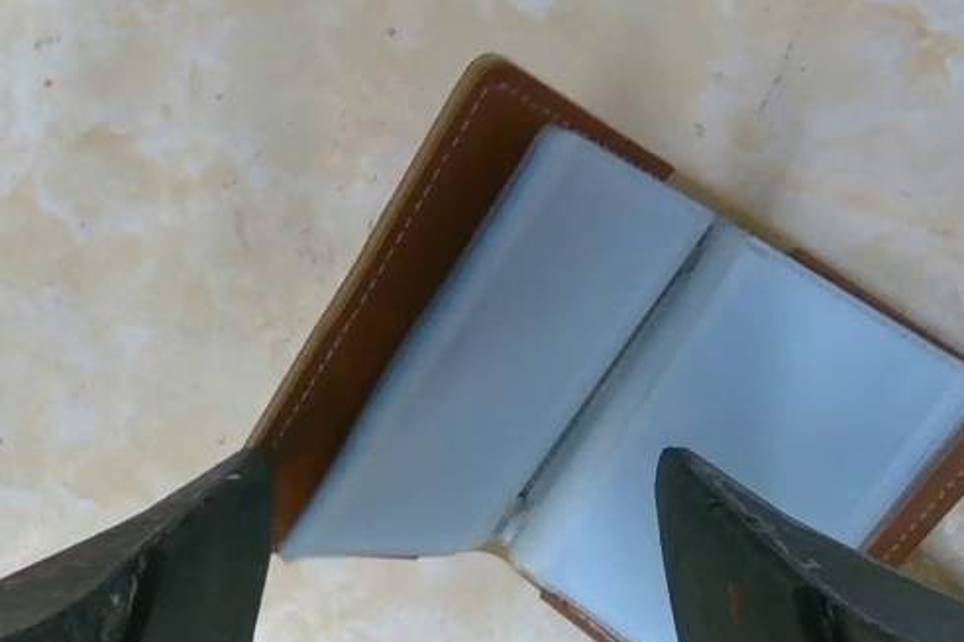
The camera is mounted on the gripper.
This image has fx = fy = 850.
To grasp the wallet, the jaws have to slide right.
